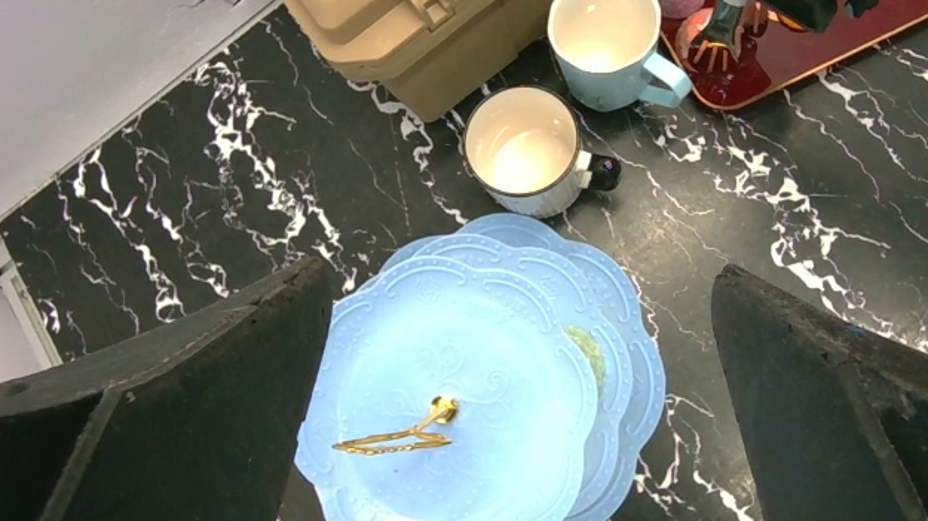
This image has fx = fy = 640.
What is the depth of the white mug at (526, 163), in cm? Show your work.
Real size ≈ 8.3 cm
Edges: (491, 195), (575, 120)
Apparent size = √((575 - 491)² + (195 - 120)²) = 113 px
Distance = focal length · real size / apparent size = 640 · 8.3 / 113 = 47.0 cm
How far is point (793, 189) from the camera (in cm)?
53.2
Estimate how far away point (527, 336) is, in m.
0.33
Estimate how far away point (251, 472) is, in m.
0.11
